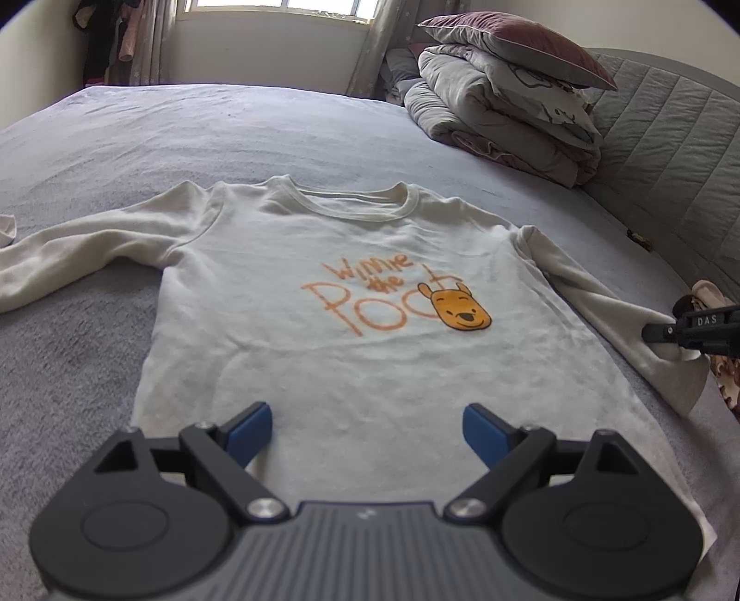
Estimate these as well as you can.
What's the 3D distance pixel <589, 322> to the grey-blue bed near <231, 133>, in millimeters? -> ~616 mm
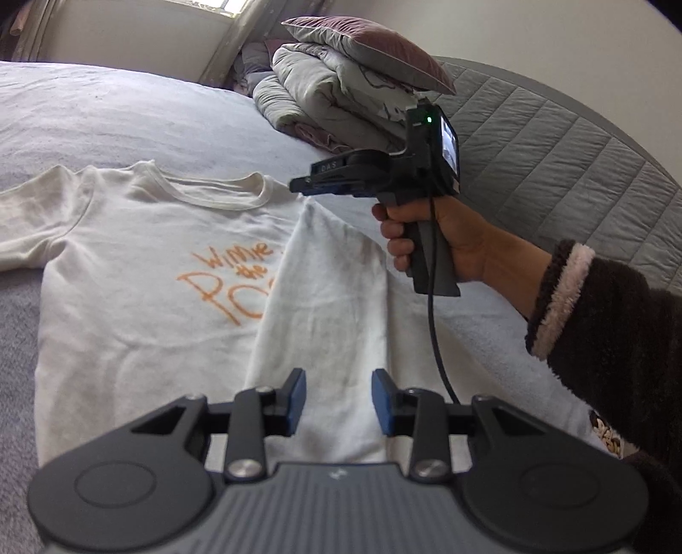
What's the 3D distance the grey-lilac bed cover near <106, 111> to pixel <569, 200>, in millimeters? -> ~1179 mm
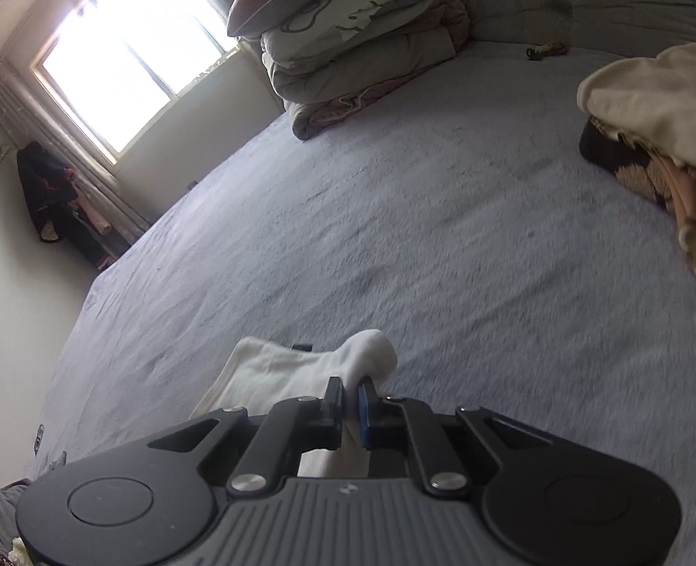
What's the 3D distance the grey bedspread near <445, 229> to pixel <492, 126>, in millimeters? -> ~191 mm
